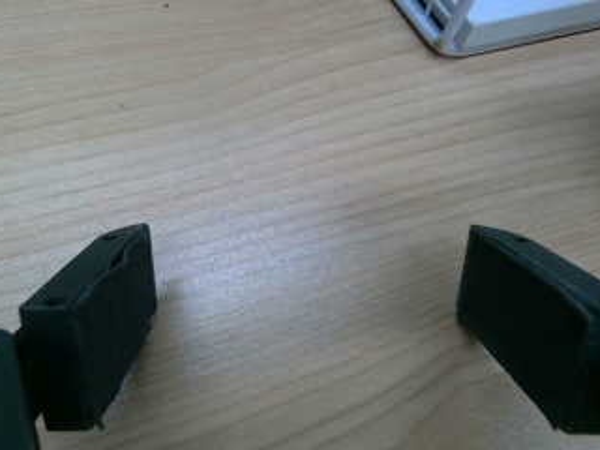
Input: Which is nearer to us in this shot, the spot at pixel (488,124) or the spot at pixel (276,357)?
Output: The spot at pixel (276,357)
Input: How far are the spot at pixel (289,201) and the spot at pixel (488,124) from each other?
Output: Around 7.2 cm
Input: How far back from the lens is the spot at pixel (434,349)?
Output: Around 10.1 cm
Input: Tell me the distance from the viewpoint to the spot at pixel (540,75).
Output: Around 15.1 cm
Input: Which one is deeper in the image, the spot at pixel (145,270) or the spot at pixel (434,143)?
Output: The spot at pixel (434,143)
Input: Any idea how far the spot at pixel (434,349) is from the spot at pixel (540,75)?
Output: Around 11.1 cm
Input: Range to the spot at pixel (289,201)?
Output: Around 11.8 cm
